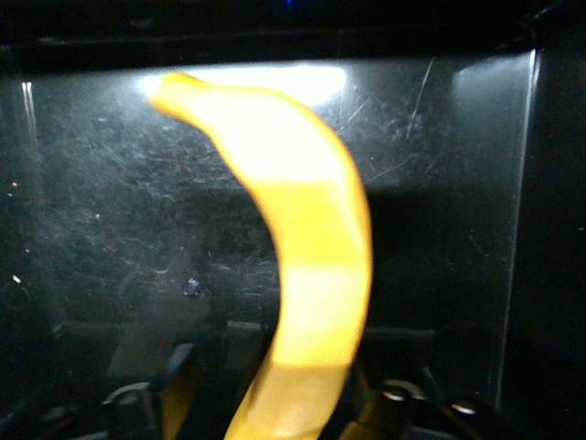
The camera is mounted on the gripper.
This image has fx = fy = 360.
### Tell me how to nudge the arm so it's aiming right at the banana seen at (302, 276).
1.3 centimetres right and 5.0 centimetres up

